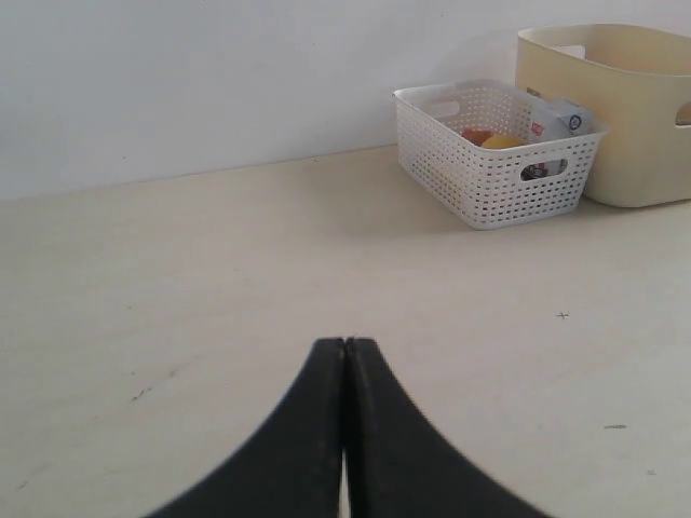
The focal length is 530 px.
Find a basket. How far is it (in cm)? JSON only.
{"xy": [476, 180], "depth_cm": 51.7}
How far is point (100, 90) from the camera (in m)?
0.591
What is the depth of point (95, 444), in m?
0.334
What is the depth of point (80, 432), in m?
0.341
